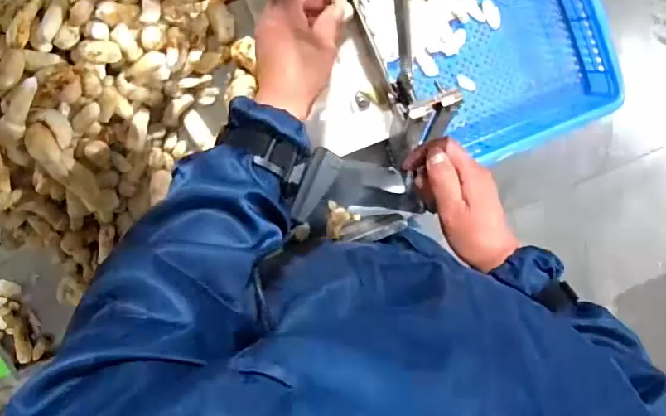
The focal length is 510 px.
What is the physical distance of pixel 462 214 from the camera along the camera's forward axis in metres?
0.43

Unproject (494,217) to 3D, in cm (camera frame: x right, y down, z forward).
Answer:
(14.2, 0.8, 43.3)

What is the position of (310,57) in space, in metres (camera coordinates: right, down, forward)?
(-0.019, -0.130, 0.428)

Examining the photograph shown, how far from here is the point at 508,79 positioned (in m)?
0.79

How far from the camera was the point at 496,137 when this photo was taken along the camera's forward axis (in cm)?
79.8

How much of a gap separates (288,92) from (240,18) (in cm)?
15.8

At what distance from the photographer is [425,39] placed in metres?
0.76

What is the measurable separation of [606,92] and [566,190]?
0.69 metres

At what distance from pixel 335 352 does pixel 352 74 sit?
0.35 metres

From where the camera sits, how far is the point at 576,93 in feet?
2.60

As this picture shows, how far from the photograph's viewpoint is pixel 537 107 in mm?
793

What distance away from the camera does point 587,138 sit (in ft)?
4.44

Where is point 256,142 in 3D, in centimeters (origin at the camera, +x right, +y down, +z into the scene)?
(-6.0, -5.2, 39.9)

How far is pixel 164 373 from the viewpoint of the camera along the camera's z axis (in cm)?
24.8

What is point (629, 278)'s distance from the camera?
1.45m
